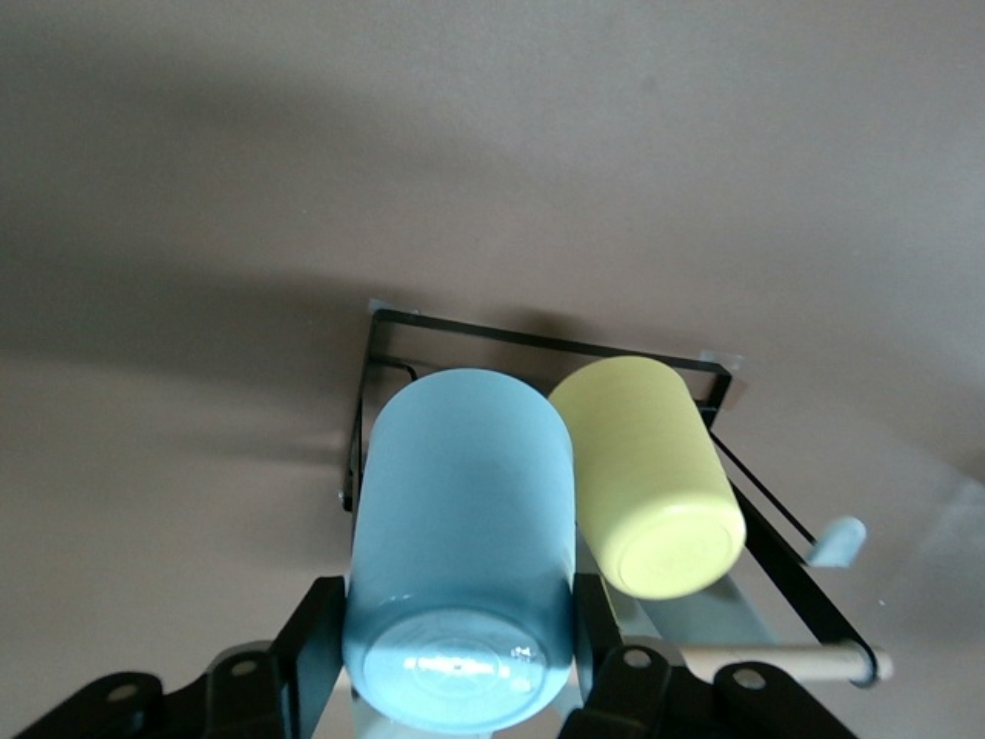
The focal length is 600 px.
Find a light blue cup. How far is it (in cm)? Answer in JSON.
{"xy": [456, 639], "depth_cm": 12.9}
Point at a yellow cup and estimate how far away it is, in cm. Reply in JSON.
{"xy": [662, 522], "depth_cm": 21.9}
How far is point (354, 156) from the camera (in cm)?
28.7
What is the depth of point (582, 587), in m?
0.147
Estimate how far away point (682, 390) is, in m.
0.266
